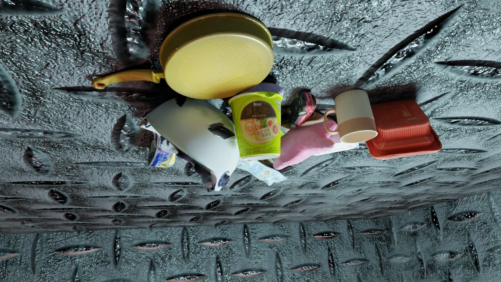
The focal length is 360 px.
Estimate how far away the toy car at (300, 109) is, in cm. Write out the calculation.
Edges: (310, 91), (290, 128)
Real span ≈ 10.0 cm
Apparent span = √((310 - 290)² + (128 - 91)²) = 42 px
Depth = focal length × real span / apparent span = 360 × 10.0 / 42 = 85.7 cm
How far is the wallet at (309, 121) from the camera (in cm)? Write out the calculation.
Edges: (281, 127), (332, 119)
Real span ≈ 14.0 cm
Apparent span = √((332 - 281)² + (127 - 119)²) = 52 px
Depth = focal length × real span / apparent span = 360 × 14.0 / 52 = 96.9 cm
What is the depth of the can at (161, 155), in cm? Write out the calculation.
Edges: (148, 155), (175, 155)
Real span ≈ 7.7 cm
Apparent span = 175 - 148 = 27 px
Depth = focal length × real span / apparent span = 360 × 7.7 / 27 = 102.7 cm
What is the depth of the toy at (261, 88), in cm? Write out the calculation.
Edges: (241, 93), (283, 94)
Real span ≈ 8.8 cm
Apparent span = √((283 - 241)² + (94 - 93)²) = 42 px
Depth = focal length × real span / apparent span = 360 × 8.8 / 42 = 75.4 cm
